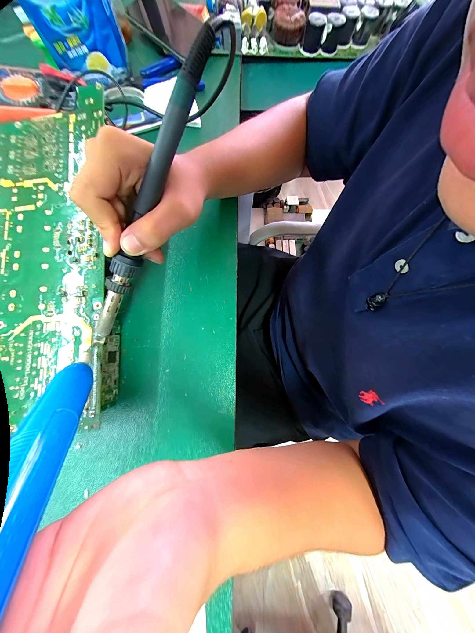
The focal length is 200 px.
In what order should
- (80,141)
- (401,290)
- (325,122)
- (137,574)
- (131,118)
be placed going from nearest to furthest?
(137,574)
(401,290)
(80,141)
(325,122)
(131,118)

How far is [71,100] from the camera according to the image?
0.925 feet

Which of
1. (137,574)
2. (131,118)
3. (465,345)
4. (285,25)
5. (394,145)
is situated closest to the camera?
(137,574)

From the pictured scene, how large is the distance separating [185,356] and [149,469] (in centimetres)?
11.9

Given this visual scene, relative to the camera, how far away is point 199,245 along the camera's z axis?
0.853 feet

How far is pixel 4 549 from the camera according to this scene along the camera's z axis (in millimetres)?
85

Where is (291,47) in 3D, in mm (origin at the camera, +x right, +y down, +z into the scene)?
(90, -454, 344)

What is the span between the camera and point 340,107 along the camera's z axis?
23.6 centimetres

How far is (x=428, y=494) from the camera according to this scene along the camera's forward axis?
0.157m

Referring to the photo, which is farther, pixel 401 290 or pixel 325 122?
pixel 325 122

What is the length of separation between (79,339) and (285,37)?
21.91 inches

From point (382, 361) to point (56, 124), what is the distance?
42.5 centimetres

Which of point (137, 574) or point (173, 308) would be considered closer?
point (137, 574)

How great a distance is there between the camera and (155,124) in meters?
0.305

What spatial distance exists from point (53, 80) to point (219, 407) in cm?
47.9

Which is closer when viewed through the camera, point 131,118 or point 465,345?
point 465,345

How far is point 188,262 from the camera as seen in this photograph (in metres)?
0.256

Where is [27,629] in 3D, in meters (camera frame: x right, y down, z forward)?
(-0.077, 0.114, 0.074)

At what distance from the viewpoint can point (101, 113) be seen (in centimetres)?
22.5

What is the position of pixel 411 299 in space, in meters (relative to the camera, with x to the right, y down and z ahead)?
(0.135, -0.013, 0.159)

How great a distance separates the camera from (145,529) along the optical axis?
0.076 meters

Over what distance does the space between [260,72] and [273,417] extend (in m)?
0.630

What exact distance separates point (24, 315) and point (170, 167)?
0.650 feet
